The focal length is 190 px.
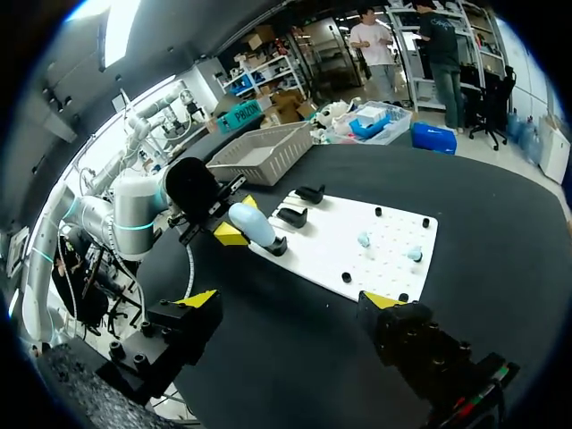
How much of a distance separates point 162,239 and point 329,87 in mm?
4141

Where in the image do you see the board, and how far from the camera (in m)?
(335,259), 0.262 m

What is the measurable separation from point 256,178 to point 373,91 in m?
4.482

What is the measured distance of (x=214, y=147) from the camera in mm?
1235

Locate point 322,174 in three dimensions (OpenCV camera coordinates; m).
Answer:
(0.076, -0.117, 0.428)

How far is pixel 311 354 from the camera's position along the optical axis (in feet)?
0.627

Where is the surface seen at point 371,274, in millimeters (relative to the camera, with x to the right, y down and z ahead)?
(106, 66, 224)

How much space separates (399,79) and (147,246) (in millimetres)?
4740

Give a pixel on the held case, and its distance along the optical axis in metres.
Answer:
[252,224], 0.179 metres

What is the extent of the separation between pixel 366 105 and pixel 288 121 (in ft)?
7.315

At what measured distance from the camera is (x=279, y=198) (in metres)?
0.429

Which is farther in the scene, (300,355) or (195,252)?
(195,252)

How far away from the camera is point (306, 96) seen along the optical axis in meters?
2.927

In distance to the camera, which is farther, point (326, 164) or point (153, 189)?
point (326, 164)

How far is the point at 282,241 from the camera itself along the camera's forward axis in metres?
0.280

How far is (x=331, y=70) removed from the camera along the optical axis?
3794 millimetres

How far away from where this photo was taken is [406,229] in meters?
0.242

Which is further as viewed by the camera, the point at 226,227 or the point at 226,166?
the point at 226,166

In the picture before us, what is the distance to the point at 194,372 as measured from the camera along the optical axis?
0.703 ft
